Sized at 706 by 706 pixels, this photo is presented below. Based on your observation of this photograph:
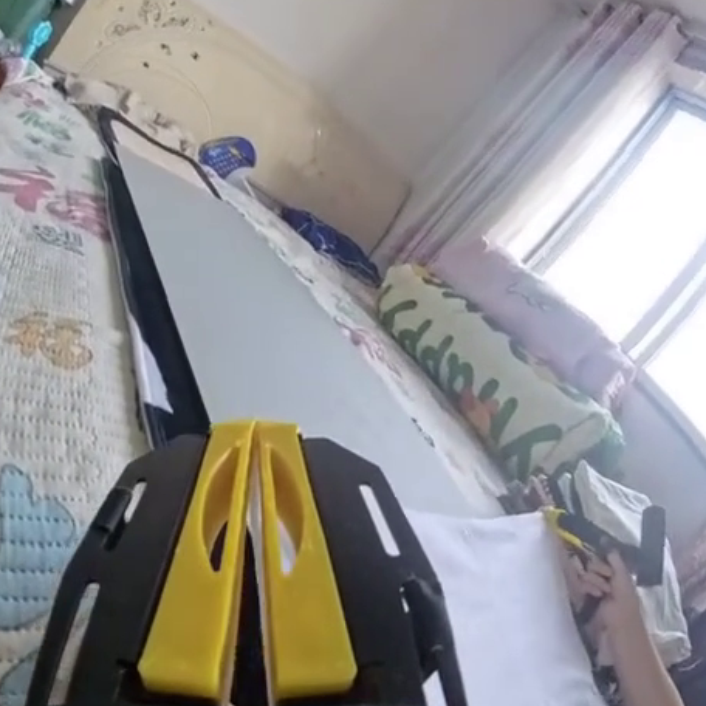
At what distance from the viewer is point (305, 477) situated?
9.7 cm

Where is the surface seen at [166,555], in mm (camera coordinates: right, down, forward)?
(-34, 38, 71)

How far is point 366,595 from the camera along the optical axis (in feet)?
0.232

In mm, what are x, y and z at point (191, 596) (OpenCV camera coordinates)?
(-27, 43, 64)

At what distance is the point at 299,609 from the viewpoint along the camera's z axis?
0.066 metres

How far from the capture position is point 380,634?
0.209 feet

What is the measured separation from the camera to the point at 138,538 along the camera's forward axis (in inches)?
2.85

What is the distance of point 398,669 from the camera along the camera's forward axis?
0.058 metres

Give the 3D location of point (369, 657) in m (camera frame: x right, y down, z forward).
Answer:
(0.005, 0.048, 0.059)

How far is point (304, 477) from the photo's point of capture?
97mm

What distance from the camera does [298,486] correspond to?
9.4 cm

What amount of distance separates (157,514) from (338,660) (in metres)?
0.047

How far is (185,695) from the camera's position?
0.163 feet
